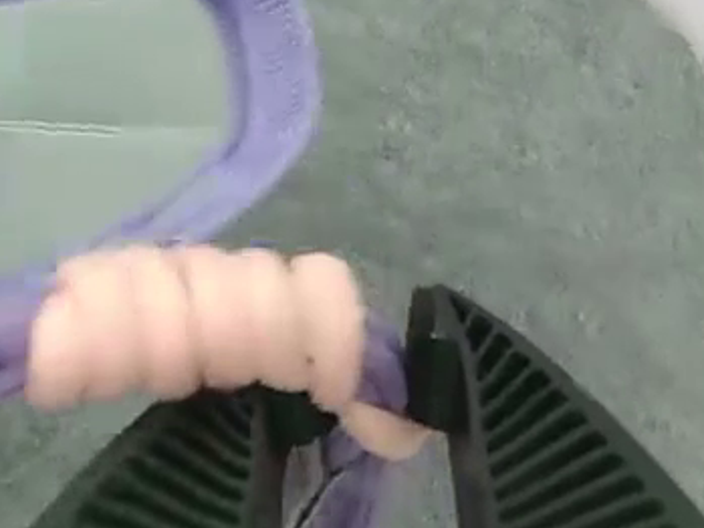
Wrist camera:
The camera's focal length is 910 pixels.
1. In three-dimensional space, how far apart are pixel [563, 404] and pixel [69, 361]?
0.053 m
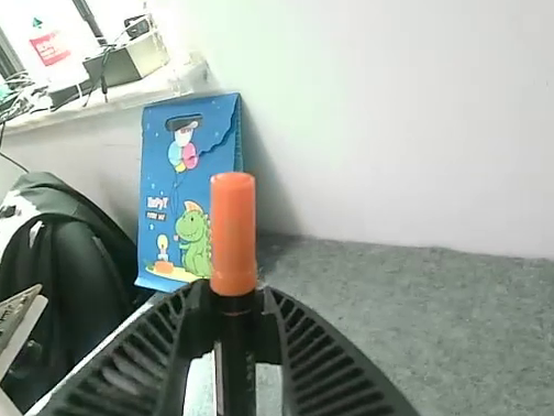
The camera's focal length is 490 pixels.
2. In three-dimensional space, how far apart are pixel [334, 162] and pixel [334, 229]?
0.107 m
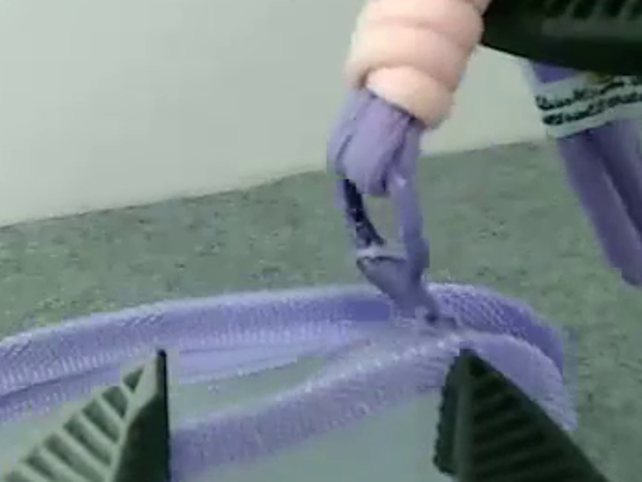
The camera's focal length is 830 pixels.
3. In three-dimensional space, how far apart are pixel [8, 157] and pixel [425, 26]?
0.447 m
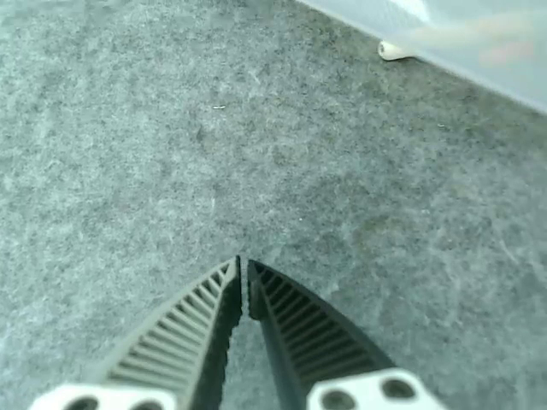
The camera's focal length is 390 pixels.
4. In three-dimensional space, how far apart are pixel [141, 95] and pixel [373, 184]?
0.113 m
